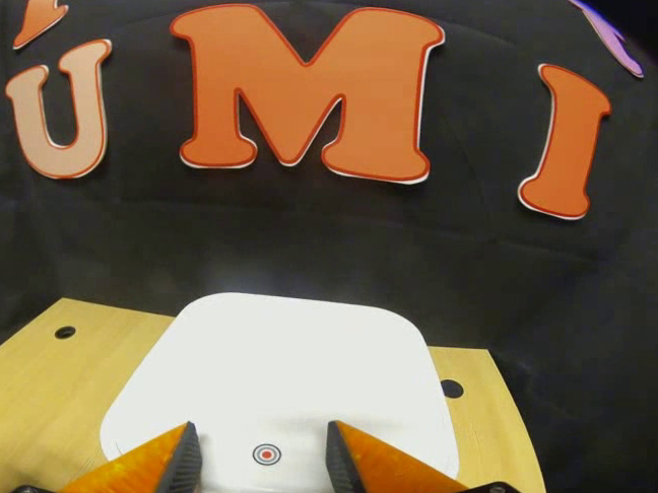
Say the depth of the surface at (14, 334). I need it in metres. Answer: Approx. 0.475 m
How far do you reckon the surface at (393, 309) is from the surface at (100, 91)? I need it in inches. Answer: Approx. 26.0 in
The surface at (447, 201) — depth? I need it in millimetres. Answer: Approx. 443 mm
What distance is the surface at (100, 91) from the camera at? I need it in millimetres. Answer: Approx. 368 mm
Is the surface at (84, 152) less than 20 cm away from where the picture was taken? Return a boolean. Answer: False
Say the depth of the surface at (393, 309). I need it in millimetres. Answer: Approx. 570 mm
